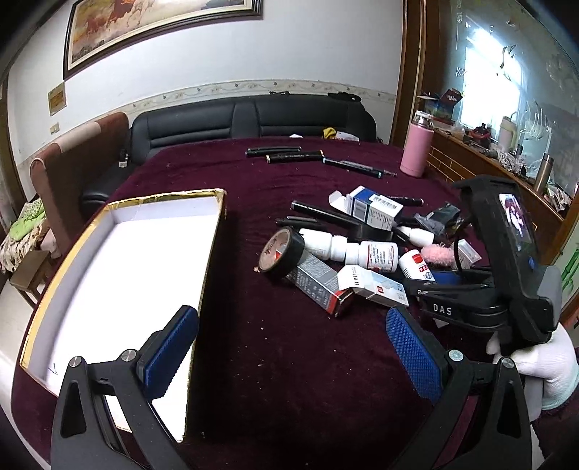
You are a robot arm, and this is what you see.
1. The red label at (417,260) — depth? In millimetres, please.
234 millimetres
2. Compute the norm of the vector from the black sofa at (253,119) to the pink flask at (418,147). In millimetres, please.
1161 millimetres
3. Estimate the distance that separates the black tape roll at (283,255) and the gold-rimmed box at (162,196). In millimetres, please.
239 millimetres
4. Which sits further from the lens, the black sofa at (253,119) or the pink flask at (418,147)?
the black sofa
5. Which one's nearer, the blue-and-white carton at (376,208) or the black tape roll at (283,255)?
the black tape roll
